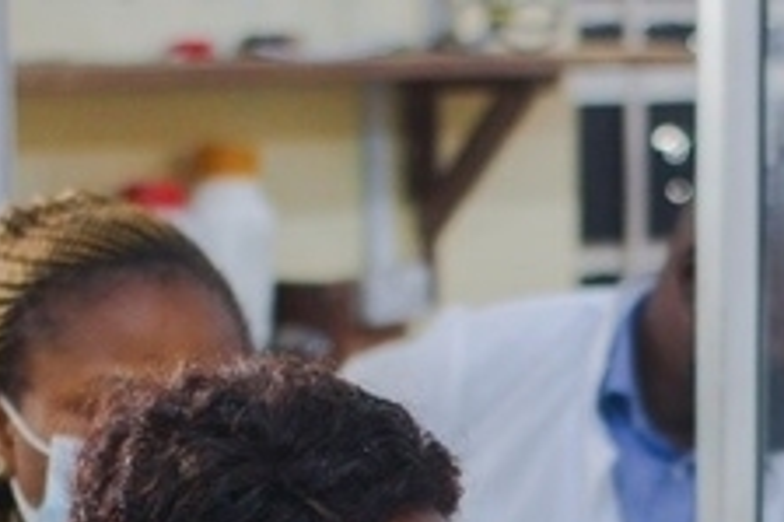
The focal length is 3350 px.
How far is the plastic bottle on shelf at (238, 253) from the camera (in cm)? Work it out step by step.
Edges: (255, 148), (255, 345)
Actual size ~ 31.5 cm
Apparent size = 345 - 148 = 197 px
Depth = focal length * actual size / apparent size = 3350 * 31.5 / 197 = 535.7 cm
